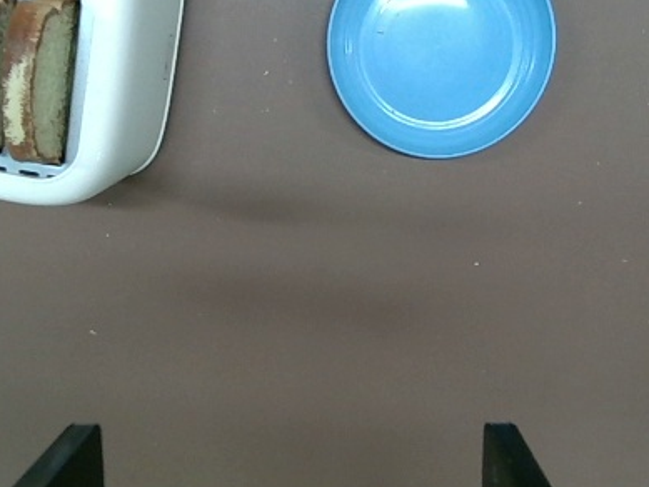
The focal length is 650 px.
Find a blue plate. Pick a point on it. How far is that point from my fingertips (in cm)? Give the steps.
Where the fingertips would meet: at (295, 436), depth ≈ 16.4 cm
Blue plate: at (442, 27), depth ≈ 57.1 cm
Ahead = object depth - fingertip depth = 57.1 - 16.4 = 40.7 cm
Right of the fingertips ≈ 10.5 cm
Down from the fingertips ≈ -20.8 cm
Total distance = √(ahead² + right² + down²) = √(40.7² + 10.5² + (-20.8)²) = 46.9 cm
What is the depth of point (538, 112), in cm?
60.0
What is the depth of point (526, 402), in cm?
66.5
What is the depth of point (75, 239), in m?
0.609
